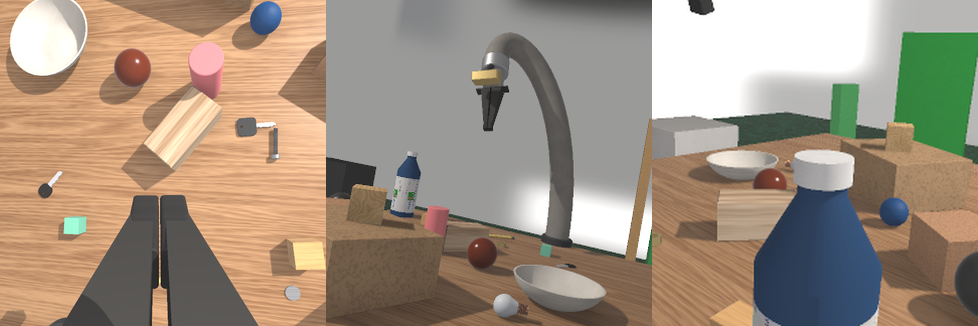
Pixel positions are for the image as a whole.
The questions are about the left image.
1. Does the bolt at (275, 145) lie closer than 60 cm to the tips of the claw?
yes
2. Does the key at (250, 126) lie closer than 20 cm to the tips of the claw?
no
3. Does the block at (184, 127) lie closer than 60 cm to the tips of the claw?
yes
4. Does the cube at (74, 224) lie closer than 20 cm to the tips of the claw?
no
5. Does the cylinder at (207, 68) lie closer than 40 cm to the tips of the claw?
yes
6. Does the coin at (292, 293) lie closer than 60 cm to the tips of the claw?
yes
